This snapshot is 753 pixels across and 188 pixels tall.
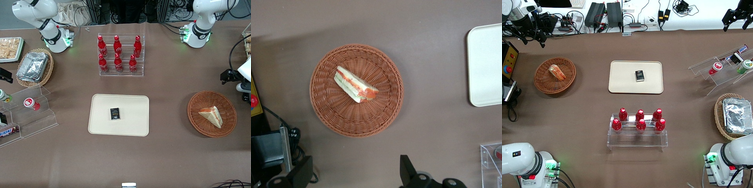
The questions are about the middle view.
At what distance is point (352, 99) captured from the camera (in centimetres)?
51.6

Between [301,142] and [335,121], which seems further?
[301,142]

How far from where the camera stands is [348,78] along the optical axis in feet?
1.436

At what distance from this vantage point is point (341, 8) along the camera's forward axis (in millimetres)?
492

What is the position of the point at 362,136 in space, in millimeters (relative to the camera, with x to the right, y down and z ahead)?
(-49, 133, 499)

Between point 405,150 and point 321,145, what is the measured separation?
30.9 centimetres

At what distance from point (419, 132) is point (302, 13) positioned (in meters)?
0.568

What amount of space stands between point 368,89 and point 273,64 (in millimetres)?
360

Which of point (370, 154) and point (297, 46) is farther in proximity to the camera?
point (370, 154)

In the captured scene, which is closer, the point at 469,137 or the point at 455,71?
the point at 455,71

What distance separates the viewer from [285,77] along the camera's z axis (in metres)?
0.524

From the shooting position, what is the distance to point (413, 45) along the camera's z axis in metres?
0.507

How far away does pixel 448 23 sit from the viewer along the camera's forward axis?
19.55 inches

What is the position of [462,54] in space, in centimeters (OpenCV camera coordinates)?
(28.7, -14.1, 51.0)

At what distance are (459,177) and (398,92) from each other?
41.7 cm

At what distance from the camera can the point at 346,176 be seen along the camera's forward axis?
22.68 inches

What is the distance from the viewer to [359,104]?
0.522 metres

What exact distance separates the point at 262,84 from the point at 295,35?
8.05 inches

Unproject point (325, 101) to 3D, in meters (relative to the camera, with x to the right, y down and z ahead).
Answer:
(-0.177, 0.019, 0.515)

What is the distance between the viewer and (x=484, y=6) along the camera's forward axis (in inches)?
19.25

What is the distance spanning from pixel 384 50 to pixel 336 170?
0.471 meters
